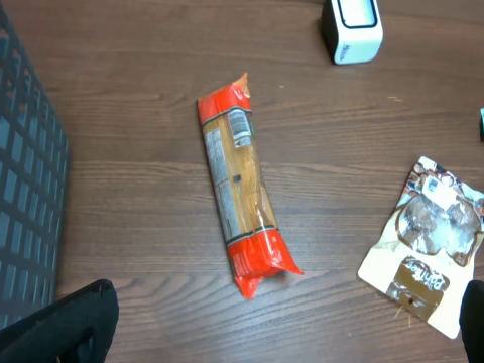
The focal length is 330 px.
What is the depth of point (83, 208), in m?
0.424
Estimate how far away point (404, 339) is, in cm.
43.0
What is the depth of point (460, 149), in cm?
58.0
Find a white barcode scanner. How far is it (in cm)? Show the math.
Pixel: (353, 30)
Opposite edges: (323, 32), (382, 32)
Apparent size = 382 - 323 = 59 px
Real size ≈ 10.7 cm
Depth = focal length × real size / apparent size = 330 × 10.7 / 59 = 59.8 cm
